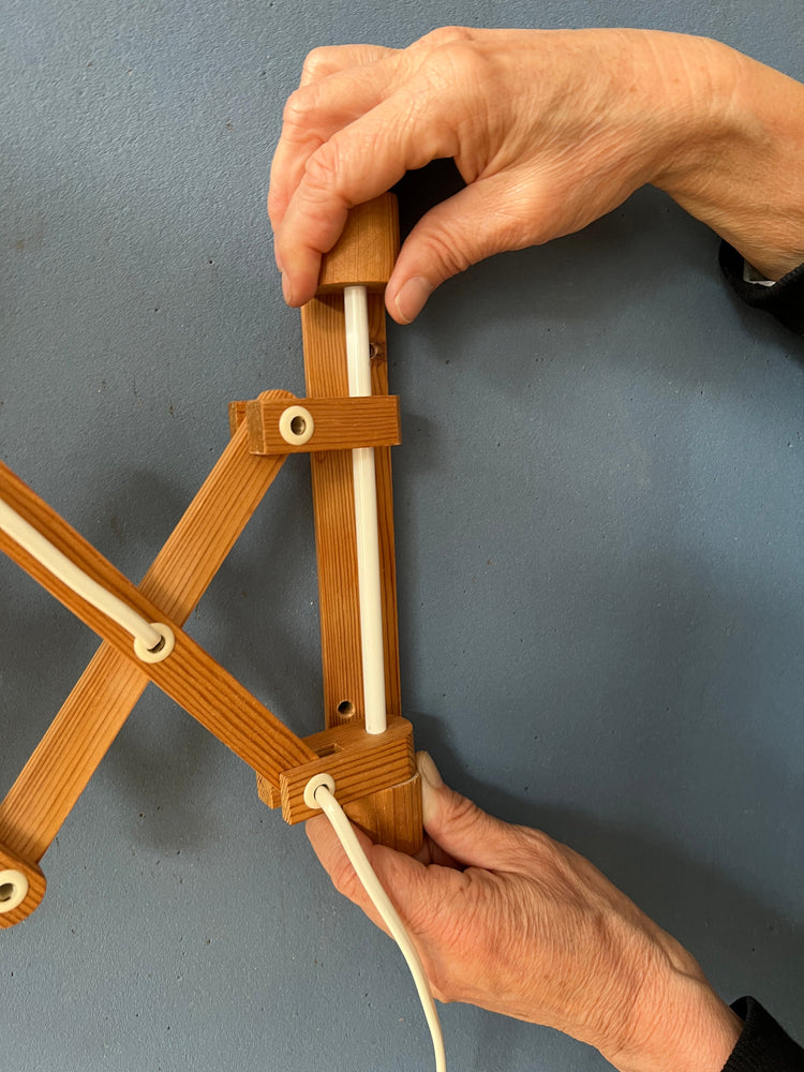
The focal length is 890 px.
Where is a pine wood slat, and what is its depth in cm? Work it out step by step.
Position in the image: (343, 515)
Opposite edges: (337, 296), (359, 717)
Size in the image = sqrt((359 - 337)^2 + (717 - 296)^2) = 422 px
Real size ≈ 14.7 cm
Distance from the camera = focal length * real size / size in the image = 890 * 14.7 / 422 = 31.0 cm
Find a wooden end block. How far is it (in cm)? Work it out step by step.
Position in the image: (322, 425)
Opposite edges: (249, 428), (398, 420)
Size in the image = sqrt((398 - 249)^2 + (428 - 420)^2) = 149 px
Real size ≈ 4.7 cm
Distance from the camera = focal length * real size / size in the image = 890 * 4.7 / 149 = 28.1 cm
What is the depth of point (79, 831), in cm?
31.1
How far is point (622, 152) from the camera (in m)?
0.288
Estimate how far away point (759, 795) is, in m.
0.389
